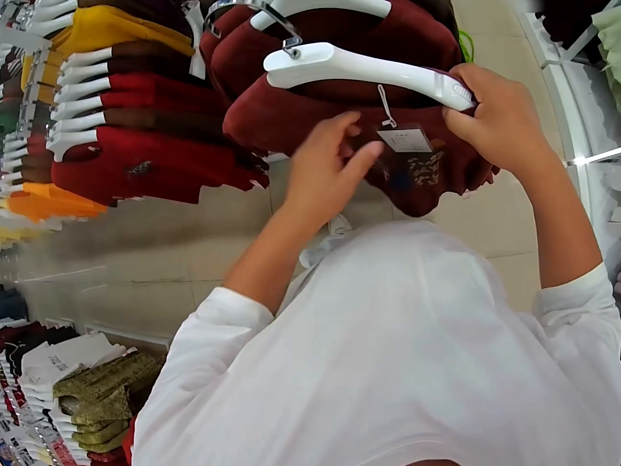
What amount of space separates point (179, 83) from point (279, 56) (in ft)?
1.337

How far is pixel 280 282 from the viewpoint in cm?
35.5

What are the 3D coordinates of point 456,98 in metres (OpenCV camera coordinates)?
(0.142, -0.132, 0.238)

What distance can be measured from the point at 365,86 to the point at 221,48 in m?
0.251

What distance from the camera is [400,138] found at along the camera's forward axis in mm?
390

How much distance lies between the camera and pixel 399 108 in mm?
315

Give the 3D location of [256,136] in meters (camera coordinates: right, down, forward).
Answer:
(-0.080, -0.143, 0.413)

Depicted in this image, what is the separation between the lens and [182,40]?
1.741 ft

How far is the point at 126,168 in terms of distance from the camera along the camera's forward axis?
24.74 inches

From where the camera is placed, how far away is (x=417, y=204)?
27.28 inches

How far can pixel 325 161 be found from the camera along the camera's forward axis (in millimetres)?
305

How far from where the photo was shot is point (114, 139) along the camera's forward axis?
44.7 cm

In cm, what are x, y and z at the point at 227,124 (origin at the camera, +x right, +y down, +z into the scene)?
(-11.9, -15.6, 38.9)

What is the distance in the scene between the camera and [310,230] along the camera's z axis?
334 millimetres
